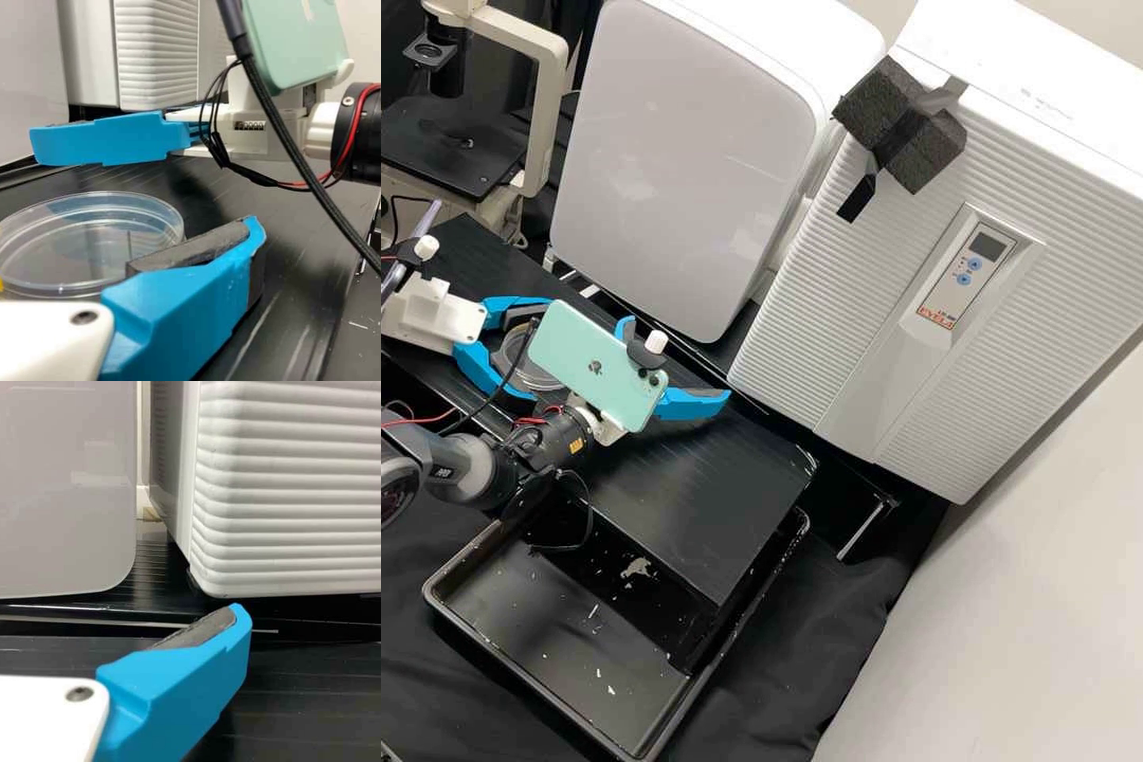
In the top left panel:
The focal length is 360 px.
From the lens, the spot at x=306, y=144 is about 215 millimeters away.
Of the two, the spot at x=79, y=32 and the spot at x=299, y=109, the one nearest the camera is the spot at x=299, y=109.
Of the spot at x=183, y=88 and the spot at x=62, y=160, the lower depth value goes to the spot at x=62, y=160.
